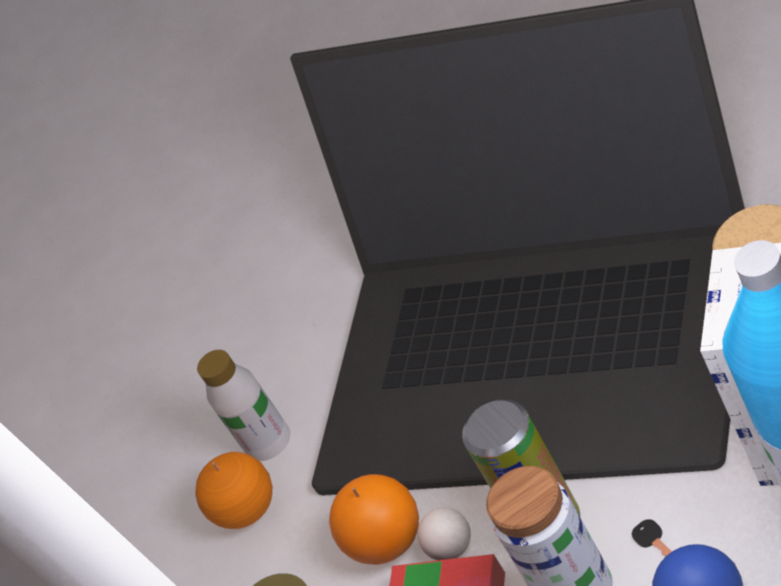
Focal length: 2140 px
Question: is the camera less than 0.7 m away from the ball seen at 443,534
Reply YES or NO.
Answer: NO

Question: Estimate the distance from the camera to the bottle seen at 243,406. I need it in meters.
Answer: 1.81

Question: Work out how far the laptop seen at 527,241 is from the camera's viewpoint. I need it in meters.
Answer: 1.88

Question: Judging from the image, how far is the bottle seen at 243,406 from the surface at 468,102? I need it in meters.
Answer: 0.32

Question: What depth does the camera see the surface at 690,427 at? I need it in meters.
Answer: 1.69

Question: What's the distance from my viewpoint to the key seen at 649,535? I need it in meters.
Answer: 1.65

